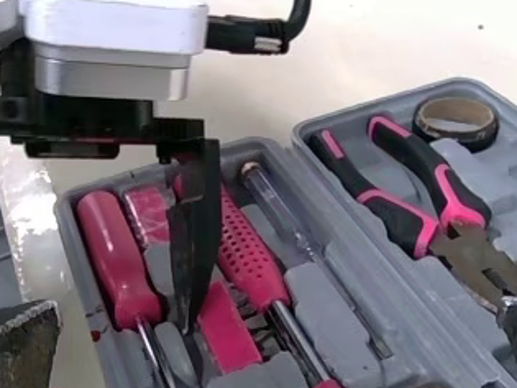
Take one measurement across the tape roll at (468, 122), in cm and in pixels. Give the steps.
Real size: about 4.3 cm
Edges: (417, 110), (497, 129)
Size in pixels = sqrt((497 - 417)^2 + (129 - 110)^2) = 82 px
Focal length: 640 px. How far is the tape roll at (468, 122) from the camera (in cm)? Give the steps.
Depth = focal length * real size / size in pixels = 640 * 4.3 / 82 = 33.6 cm
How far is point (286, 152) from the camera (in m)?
0.329
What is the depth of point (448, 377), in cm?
22.5
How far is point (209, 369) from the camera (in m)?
0.248
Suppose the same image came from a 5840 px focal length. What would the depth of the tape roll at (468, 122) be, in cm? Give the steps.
Depth = focal length * real size / size in pixels = 5840 * 4.3 / 82 = 306.2 cm
